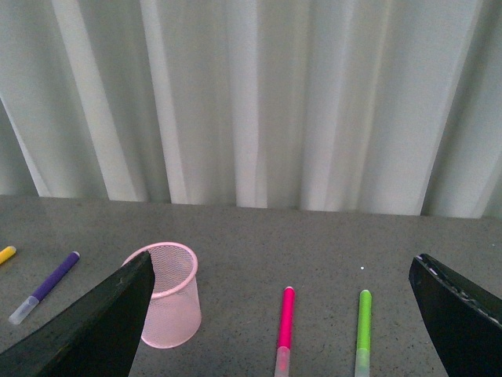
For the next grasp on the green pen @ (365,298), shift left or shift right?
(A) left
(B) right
(B) right
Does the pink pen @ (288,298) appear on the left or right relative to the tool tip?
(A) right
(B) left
(A) right
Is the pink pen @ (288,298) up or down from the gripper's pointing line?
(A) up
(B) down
(B) down
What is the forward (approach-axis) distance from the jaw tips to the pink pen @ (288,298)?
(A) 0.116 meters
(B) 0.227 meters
(B) 0.227 meters
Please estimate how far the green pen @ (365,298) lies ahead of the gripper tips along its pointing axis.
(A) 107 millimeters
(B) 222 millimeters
(B) 222 millimeters
